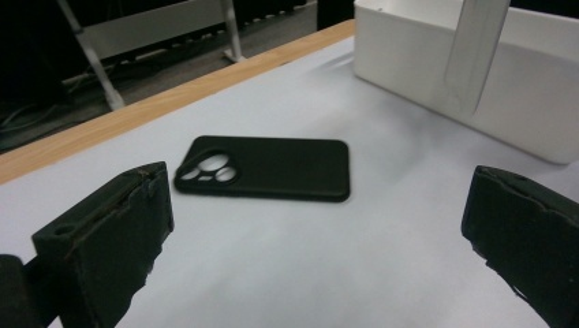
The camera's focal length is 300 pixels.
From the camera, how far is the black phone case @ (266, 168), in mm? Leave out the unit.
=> 280
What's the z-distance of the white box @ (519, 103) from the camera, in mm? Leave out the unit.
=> 267
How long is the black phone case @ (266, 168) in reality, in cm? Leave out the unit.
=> 16.0
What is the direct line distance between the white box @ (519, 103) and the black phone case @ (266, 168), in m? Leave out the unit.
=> 0.238
